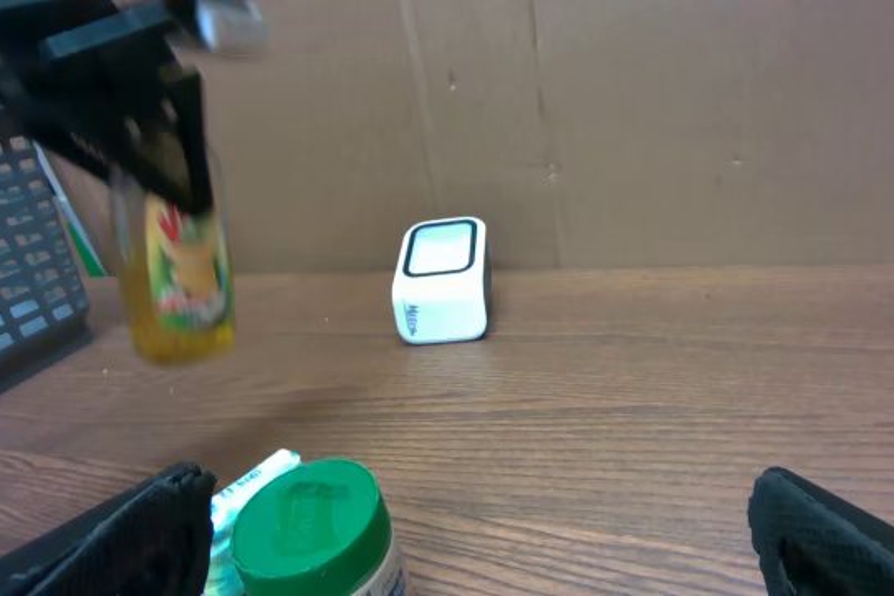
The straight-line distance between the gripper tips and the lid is 16.5 cm.
